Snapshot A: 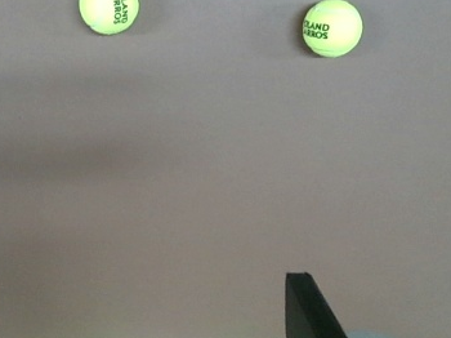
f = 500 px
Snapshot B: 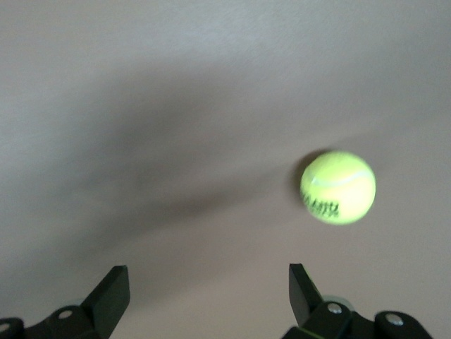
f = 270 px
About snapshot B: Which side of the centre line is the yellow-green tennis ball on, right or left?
right
